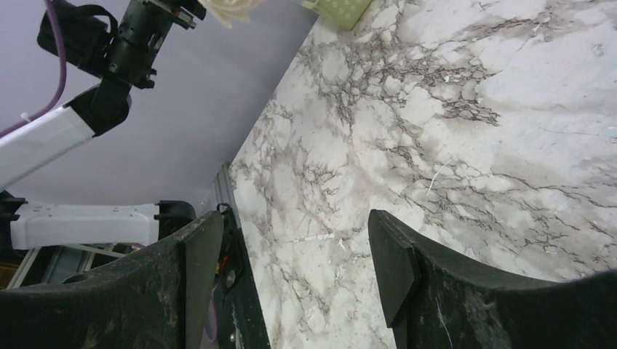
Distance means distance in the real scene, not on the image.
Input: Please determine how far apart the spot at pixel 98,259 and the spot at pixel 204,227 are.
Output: 2760 mm
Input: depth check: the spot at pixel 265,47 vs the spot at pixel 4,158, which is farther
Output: the spot at pixel 265,47
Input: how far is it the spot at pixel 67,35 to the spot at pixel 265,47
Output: 412 mm
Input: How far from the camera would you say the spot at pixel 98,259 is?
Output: 2328 mm
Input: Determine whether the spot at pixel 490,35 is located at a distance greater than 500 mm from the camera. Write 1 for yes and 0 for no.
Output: 0
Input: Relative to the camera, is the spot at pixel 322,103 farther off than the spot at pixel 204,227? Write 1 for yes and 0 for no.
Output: 1
